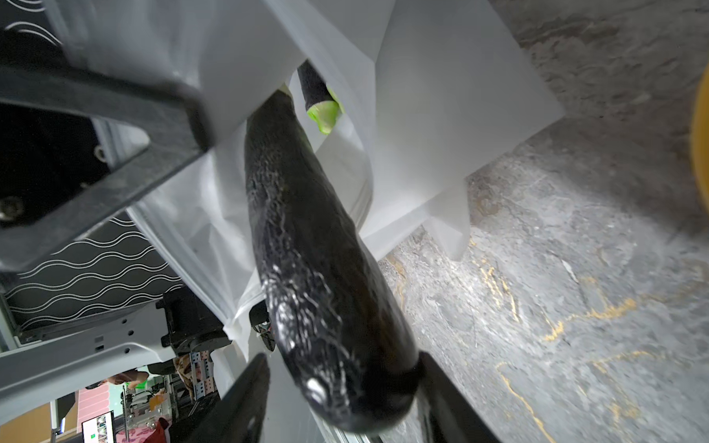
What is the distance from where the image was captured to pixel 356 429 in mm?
67

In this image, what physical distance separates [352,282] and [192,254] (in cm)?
8.3

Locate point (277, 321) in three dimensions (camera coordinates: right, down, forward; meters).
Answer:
(-0.023, 0.028, 0.077)

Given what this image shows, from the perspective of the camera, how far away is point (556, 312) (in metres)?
0.150

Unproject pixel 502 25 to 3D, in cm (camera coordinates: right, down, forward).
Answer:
(8.5, -10.5, 15.5)

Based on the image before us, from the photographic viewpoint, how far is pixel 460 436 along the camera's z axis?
63 mm

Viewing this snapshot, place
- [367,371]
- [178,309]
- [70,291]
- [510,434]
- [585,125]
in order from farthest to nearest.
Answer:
[70,291], [178,309], [510,434], [585,125], [367,371]

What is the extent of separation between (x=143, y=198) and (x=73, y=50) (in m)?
0.046

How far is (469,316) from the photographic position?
0.611ft

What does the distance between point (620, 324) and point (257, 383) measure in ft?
0.543

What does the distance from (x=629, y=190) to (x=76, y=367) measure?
48.9 centimetres

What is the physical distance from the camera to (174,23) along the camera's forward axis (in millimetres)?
71

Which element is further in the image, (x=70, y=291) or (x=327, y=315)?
(x=70, y=291)

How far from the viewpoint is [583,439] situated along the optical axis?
0.147 metres

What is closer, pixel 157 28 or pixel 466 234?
pixel 157 28

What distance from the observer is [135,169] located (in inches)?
3.17

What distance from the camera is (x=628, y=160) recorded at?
12.4 centimetres

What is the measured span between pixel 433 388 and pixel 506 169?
0.426 feet

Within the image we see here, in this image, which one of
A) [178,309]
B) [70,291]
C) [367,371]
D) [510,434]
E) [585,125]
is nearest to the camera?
[367,371]

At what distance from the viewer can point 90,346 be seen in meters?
0.293

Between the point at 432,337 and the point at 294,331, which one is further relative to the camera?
the point at 432,337

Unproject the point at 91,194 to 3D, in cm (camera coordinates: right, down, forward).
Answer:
(-8.5, -0.8, 8.2)

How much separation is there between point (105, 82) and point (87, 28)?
0.56 inches
